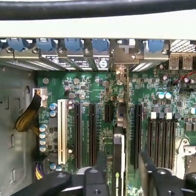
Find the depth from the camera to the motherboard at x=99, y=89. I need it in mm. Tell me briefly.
About 265 millimeters from the camera.
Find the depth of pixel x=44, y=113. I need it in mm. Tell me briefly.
About 268 millimeters from the camera.
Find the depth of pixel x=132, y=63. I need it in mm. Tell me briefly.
About 150 millimeters from the camera.
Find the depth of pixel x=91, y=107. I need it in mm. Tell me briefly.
About 259 millimeters from the camera.
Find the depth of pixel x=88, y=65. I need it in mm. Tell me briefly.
About 203 millimeters from the camera.
